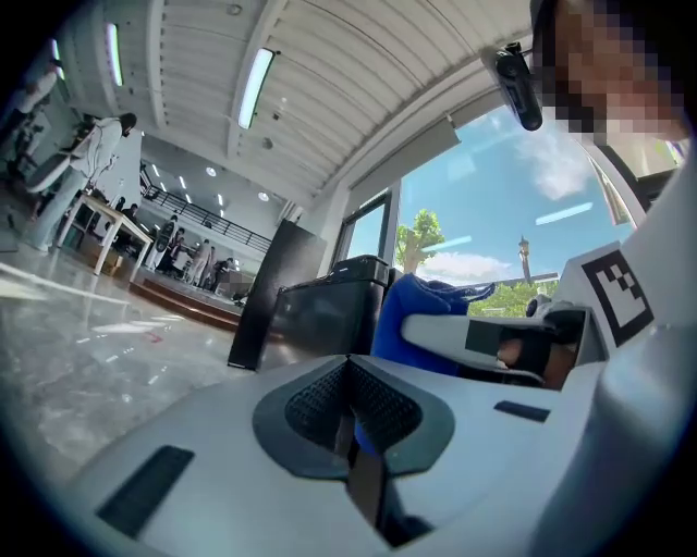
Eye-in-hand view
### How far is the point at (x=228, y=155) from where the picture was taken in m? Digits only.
2.31

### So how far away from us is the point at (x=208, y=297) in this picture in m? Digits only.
2.20

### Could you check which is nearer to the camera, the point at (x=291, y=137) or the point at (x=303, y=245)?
point at (x=303, y=245)

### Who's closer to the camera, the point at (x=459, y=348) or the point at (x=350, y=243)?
point at (x=459, y=348)

